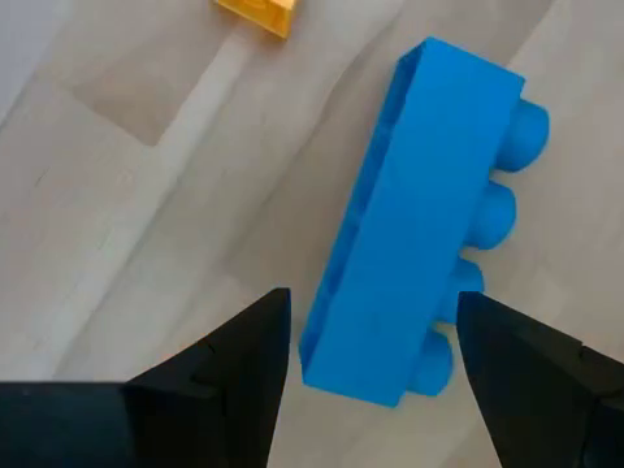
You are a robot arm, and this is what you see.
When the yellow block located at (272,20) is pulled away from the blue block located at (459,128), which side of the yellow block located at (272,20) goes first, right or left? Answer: left
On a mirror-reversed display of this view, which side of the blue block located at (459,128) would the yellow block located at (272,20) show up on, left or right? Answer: right
